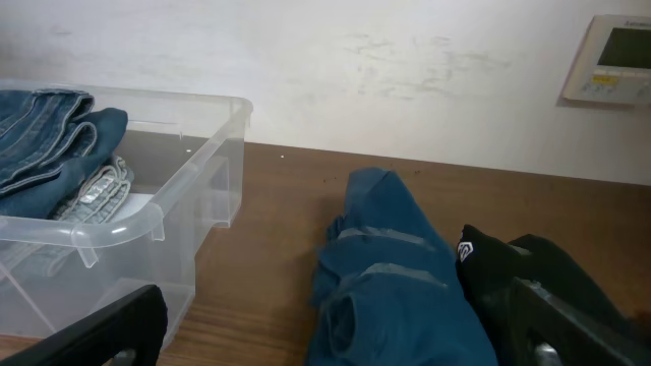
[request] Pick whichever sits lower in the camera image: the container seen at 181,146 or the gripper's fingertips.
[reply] the gripper's fingertips
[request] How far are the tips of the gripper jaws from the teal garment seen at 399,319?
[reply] roughly 0.125 m
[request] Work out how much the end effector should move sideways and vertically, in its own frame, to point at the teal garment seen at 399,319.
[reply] 0.046 m to the right and 0.088 m down
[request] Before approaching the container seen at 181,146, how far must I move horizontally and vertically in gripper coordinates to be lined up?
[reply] 0.188 m to the left and 0.067 m down
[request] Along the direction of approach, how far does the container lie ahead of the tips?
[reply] roughly 0.340 m
